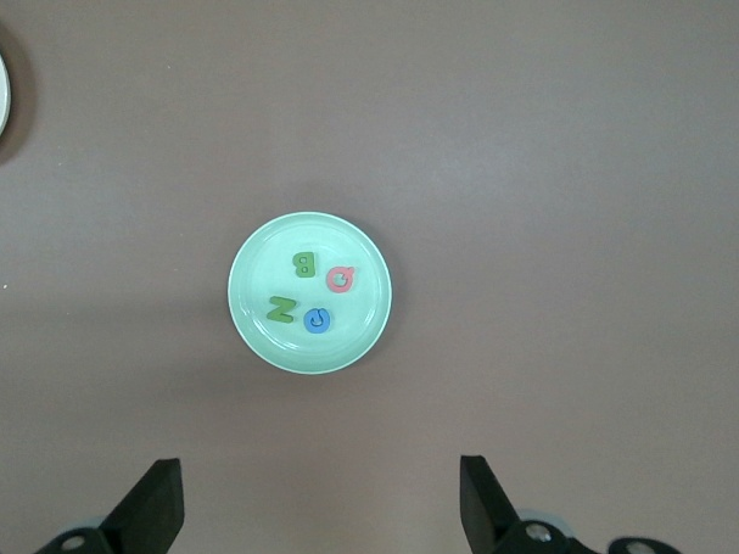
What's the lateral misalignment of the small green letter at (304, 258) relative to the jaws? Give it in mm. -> 43 millimeters to the left.
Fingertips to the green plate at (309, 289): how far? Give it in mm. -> About 432 millimeters.
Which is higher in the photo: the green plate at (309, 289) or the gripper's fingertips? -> The green plate at (309, 289) is higher in the photo.
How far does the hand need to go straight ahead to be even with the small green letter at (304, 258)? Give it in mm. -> Still 430 millimeters.
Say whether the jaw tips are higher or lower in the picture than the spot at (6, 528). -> The jaw tips are higher in the picture.
